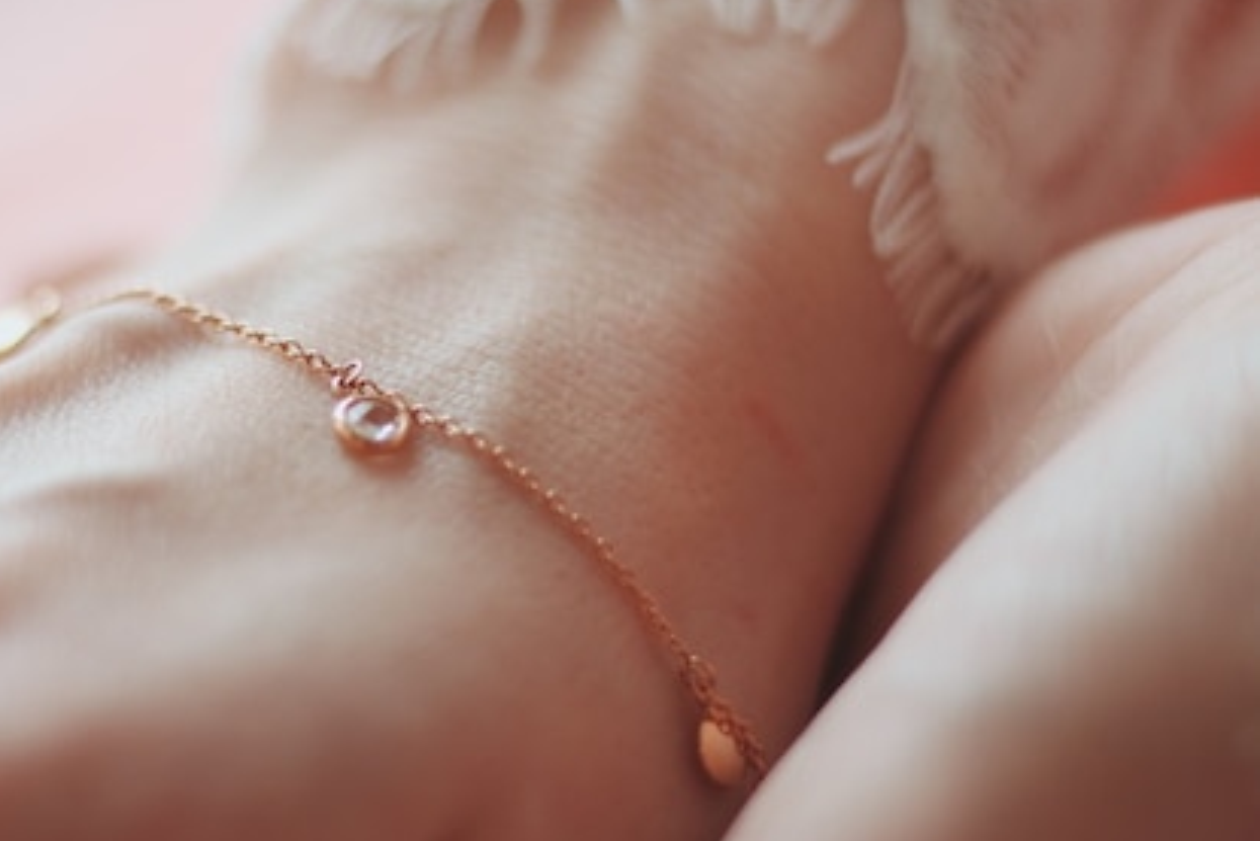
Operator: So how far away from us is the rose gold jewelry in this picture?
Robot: About 240 millimeters
